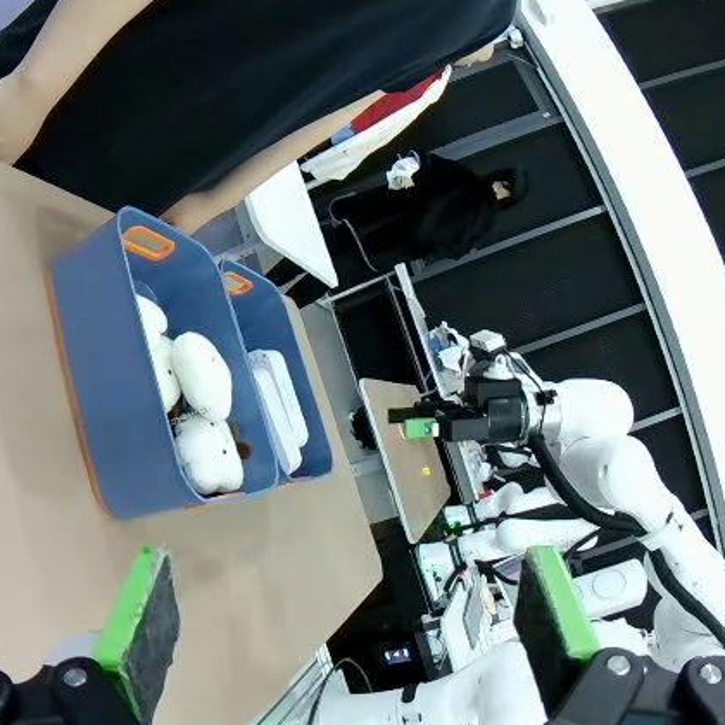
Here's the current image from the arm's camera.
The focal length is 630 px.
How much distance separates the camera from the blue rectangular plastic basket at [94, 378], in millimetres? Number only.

511

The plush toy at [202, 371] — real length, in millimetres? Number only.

95

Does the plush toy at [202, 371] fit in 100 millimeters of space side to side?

Yes

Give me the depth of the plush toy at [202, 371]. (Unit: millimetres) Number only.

606

